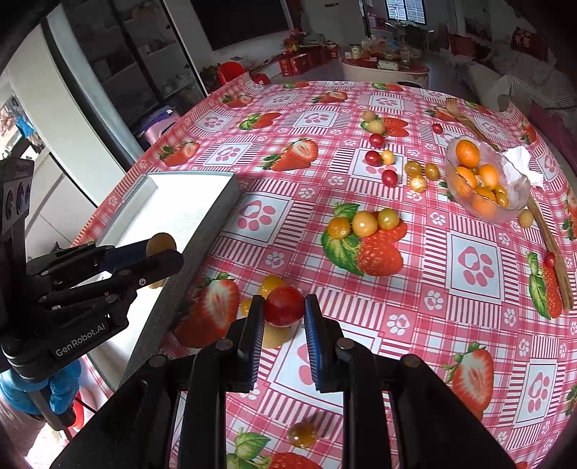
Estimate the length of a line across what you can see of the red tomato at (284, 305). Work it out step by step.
True size ≈ 2.2 cm
Edge pixels: (284, 286), (284, 326)
Size in the image = 326 - 286 = 40 px
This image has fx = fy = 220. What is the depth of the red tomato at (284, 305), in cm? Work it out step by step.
Depth = focal length * true size / size in the image = 220 * 2.2 / 40 = 12.1 cm
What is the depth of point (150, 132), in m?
1.095
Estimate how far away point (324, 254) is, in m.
0.210
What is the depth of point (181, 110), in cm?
155.1
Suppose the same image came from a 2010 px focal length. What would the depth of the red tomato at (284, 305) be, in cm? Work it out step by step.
Depth = focal length * true size / size in the image = 2010 * 2.2 / 40 = 110.5 cm
